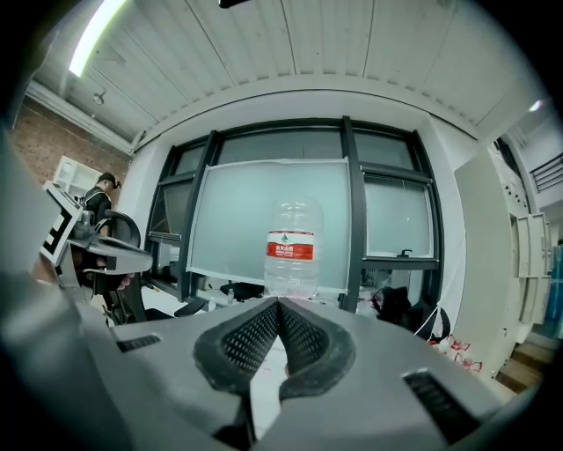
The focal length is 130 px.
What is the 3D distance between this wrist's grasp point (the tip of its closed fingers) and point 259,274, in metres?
1.097

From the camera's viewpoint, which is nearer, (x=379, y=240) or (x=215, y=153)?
(x=379, y=240)

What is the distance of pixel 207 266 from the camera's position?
1.236 meters

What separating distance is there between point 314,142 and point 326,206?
78.4cm

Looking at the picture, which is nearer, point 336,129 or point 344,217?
point 344,217

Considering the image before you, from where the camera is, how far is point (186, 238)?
1.238 metres

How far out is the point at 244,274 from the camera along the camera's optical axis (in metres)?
1.154

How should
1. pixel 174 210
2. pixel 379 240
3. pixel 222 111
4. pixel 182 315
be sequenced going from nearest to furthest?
pixel 182 315 < pixel 379 240 < pixel 222 111 < pixel 174 210

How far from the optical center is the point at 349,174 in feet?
3.463

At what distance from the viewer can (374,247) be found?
954mm

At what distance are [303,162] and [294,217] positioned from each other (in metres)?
0.943

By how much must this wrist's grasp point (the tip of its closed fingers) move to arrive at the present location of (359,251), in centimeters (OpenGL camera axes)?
(59.5, -10.9, -80.7)

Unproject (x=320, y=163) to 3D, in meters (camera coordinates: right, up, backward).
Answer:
(0.373, 0.636, -1.160)

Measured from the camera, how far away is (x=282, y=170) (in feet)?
3.987

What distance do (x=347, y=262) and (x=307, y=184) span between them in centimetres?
75.0

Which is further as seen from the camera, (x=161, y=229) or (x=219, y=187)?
(x=161, y=229)

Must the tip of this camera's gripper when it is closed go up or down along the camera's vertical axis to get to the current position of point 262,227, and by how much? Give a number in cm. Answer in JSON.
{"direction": "up", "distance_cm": 7.3}

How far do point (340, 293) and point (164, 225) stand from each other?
230.8 centimetres

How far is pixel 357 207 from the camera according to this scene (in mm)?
964

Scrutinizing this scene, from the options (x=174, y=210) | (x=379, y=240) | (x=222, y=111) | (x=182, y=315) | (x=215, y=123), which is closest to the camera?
(x=182, y=315)

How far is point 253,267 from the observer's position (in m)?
1.147

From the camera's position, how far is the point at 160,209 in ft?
5.033

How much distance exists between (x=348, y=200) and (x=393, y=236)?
1.655ft

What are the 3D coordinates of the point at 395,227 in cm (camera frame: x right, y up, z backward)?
(98.7, 2.0, -94.4)

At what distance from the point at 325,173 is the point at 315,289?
103.7cm

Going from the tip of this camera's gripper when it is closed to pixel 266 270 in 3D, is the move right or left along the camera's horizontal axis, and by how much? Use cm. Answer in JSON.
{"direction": "left", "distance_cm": 5.7}

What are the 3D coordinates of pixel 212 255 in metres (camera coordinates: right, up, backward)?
(-0.696, -0.260, -1.236)
